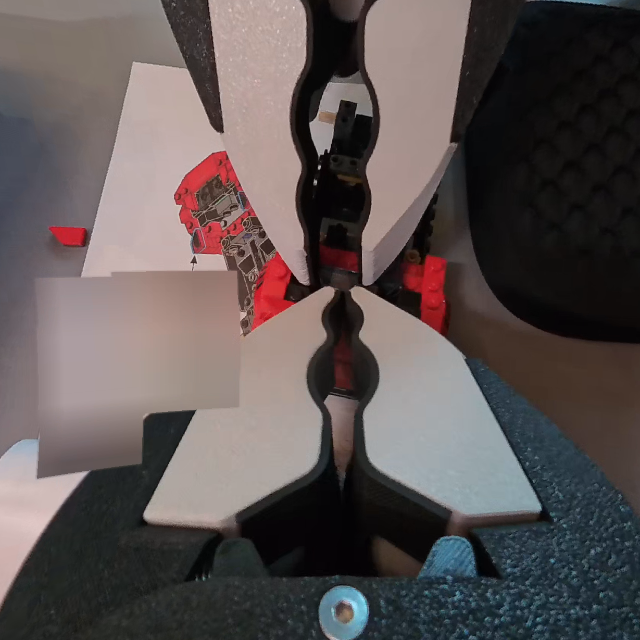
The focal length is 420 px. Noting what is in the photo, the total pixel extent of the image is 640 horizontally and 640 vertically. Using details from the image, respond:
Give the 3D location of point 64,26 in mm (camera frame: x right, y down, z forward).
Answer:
(-131, -153, 229)

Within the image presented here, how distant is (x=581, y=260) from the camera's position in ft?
0.548

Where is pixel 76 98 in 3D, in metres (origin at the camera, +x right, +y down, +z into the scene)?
(-0.117, -0.108, 0.214)

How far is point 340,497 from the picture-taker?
0.153 m

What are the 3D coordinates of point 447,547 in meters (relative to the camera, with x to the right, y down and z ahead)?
(0.018, 0.032, 0.058)

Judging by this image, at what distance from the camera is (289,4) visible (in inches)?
4.24

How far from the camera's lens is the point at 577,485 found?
0.065m

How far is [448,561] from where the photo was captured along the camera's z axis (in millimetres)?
56

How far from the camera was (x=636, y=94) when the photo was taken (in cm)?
19.2

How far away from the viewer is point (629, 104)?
19.0 cm

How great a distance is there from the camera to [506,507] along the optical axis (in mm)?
63

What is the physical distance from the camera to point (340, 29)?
13.7cm
